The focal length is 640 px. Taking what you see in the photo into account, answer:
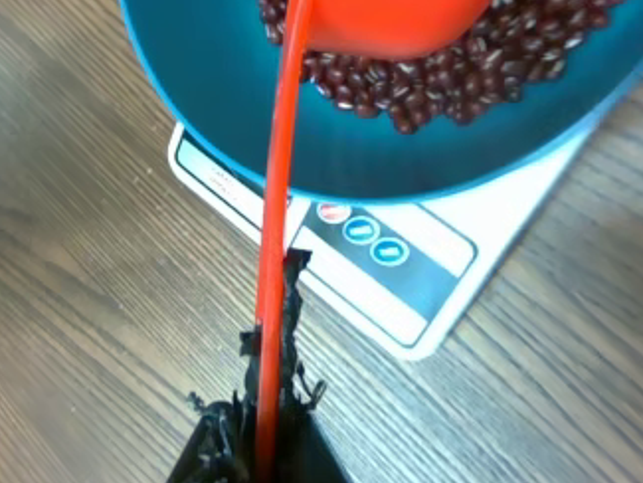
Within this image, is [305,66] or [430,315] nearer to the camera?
[305,66]

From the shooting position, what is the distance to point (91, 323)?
369 mm

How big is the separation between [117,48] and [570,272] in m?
0.245

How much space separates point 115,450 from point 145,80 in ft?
0.704

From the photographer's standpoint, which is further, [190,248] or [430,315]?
[190,248]

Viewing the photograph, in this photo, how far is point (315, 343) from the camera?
0.301m

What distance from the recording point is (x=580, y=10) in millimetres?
184

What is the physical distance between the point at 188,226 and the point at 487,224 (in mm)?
156

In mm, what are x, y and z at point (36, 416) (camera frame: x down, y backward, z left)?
(113, -407, 184)

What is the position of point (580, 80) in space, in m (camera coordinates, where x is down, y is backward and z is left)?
(-0.045, -0.180, -0.071)

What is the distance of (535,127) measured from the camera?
0.170m

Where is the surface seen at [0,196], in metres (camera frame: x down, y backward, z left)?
(-0.028, -0.391, 0.203)

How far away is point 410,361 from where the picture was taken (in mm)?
281

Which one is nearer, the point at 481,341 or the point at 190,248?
the point at 481,341

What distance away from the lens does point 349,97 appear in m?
0.218

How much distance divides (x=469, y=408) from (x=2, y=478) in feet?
1.106

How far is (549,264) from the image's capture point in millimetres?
248

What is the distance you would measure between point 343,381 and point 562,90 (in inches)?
6.51

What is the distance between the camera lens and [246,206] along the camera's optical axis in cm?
28.8

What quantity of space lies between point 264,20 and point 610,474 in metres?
0.210

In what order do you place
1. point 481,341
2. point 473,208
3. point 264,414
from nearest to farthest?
1. point 264,414
2. point 473,208
3. point 481,341

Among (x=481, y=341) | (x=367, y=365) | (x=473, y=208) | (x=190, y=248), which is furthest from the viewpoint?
(x=190, y=248)

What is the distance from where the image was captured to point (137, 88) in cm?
32.6
